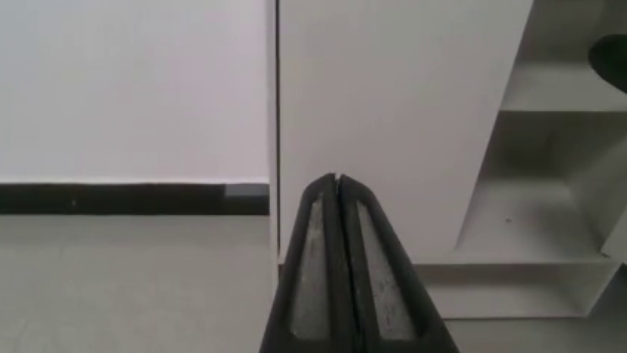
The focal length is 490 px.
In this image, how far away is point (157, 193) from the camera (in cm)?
92.3

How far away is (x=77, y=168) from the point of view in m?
0.898

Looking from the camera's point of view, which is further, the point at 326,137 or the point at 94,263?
the point at 94,263

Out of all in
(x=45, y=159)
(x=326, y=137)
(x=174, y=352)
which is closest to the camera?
(x=326, y=137)

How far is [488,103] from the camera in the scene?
0.575 m

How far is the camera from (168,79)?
0.820 m

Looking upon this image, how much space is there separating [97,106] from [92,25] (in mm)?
138

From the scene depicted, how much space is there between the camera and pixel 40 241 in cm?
88.2

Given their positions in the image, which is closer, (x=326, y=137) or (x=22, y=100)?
(x=326, y=137)

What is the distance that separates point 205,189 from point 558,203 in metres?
0.640

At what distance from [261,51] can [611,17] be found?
0.547m

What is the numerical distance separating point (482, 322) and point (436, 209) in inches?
11.75

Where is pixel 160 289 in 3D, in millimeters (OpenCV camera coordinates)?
(-267, 197, 815)

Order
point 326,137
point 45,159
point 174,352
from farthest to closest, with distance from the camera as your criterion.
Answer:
point 45,159, point 174,352, point 326,137

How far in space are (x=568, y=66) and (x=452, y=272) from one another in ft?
1.240

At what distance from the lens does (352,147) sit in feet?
1.952

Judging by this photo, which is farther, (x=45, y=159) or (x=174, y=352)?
(x=45, y=159)

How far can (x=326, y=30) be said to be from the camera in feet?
1.678

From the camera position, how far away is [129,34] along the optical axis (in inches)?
30.60

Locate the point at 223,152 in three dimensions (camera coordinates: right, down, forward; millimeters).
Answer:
(-171, -45, 904)

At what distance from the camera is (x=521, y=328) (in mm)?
830

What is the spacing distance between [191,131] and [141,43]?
17.1cm

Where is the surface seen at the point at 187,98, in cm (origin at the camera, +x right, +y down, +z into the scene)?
(-22.1, -13.5, 84.0)
